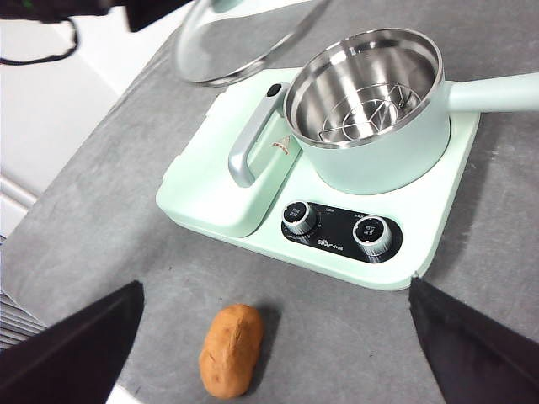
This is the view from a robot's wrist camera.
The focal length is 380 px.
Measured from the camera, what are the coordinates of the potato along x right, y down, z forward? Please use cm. [-4.5, 14.9, 37.9]
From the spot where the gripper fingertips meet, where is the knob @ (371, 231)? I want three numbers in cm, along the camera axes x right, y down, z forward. [8.9, 0.0, 23.3]
